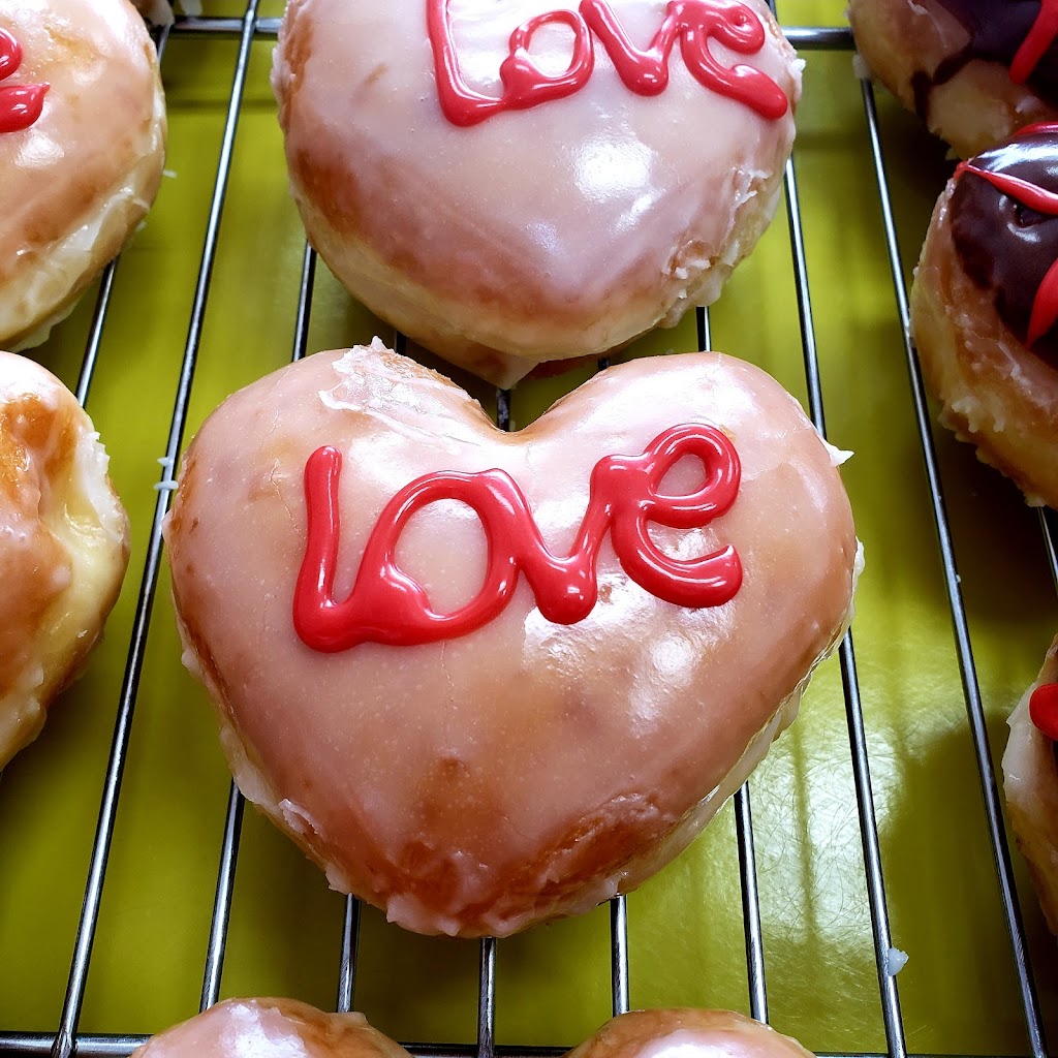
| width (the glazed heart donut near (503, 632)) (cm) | 9.6 |
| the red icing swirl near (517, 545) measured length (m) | 0.063 |
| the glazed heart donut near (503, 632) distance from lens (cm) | 23.9 |
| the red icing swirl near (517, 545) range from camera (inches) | 9.5 |
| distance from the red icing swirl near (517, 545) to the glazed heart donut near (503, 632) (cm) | 1.3 |
